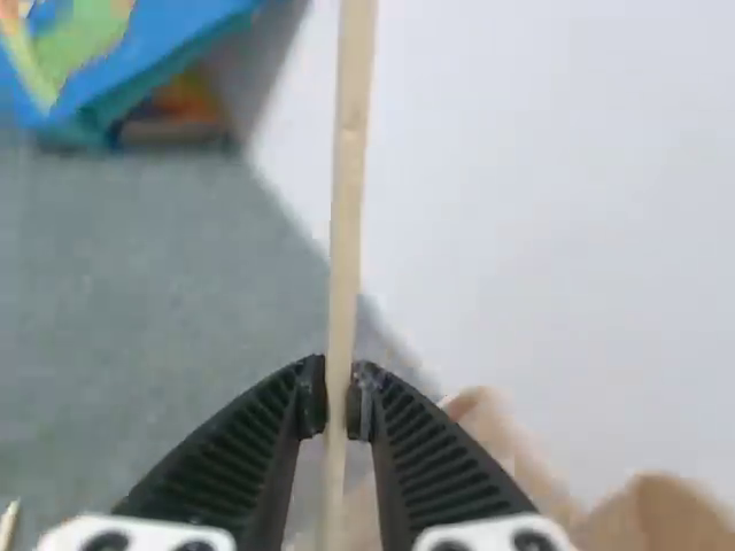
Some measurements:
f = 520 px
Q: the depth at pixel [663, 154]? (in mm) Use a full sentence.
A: The distance between the lens and pixel [663, 154] is 310 millimetres.
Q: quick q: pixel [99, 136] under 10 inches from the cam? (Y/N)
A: N
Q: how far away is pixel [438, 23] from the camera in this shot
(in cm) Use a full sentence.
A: The camera sees pixel [438, 23] at a depth of 37.2 centimetres.
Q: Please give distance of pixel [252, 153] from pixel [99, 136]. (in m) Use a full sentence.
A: The direct distance between pixel [252, 153] and pixel [99, 136] works out to 0.139 metres.
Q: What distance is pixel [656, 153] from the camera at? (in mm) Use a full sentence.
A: In this image, the depth of pixel [656, 153] is roughly 312 millimetres.
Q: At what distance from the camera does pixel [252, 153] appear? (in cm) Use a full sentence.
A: Looking through the camera, pixel [252, 153] is about 53.0 centimetres away.
